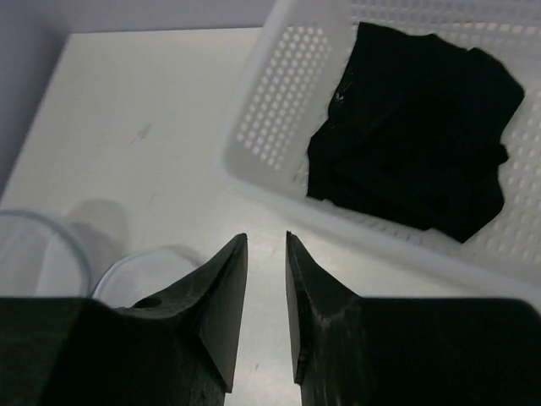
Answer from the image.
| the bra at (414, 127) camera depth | 30.2 cm |
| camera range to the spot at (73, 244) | 38.0 cm |
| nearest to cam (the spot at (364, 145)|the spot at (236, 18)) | The spot at (364, 145) |
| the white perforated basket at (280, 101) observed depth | 34.3 cm |
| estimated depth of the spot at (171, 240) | 41.2 cm |
